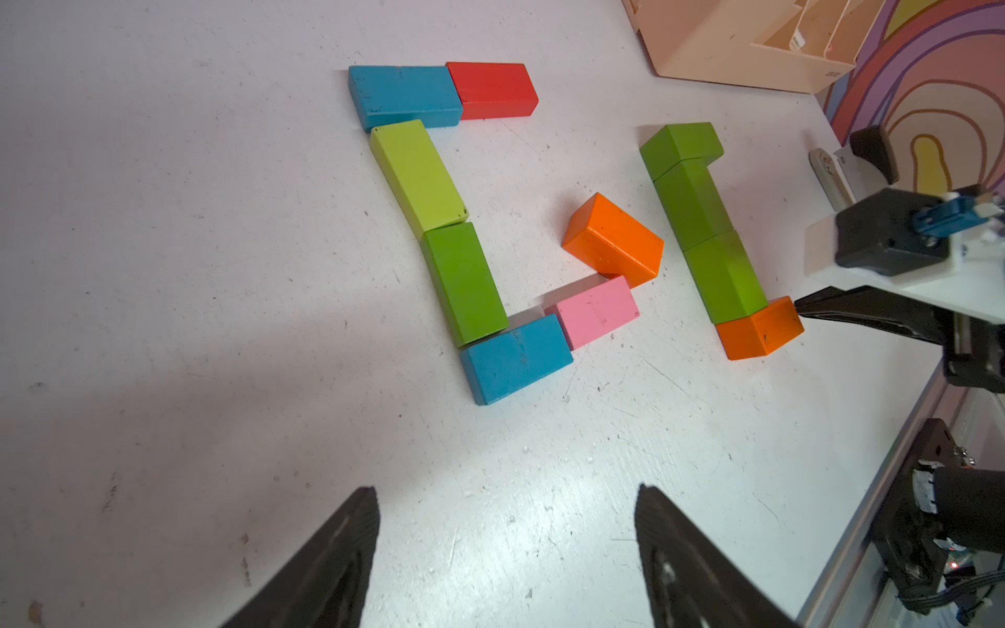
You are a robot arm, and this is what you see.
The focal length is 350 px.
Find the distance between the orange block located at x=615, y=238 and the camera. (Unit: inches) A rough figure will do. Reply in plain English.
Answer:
Measured from the camera, the orange block located at x=615, y=238 is 9 in away.
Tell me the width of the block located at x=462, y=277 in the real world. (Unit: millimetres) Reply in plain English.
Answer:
A grasp on the block located at x=462, y=277 requires a jaw opening of about 31 mm.
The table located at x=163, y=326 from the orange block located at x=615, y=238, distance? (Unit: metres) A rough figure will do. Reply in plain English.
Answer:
The segment joining the table located at x=163, y=326 and the orange block located at x=615, y=238 has a length of 0.23 m.
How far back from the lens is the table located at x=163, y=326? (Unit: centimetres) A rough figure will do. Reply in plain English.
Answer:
The estimated depth of the table located at x=163, y=326 from the camera is 14 cm.
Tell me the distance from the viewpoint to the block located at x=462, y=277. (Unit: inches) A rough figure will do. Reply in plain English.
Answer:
From the viewpoint of this photo, the block located at x=462, y=277 is 7 in away.
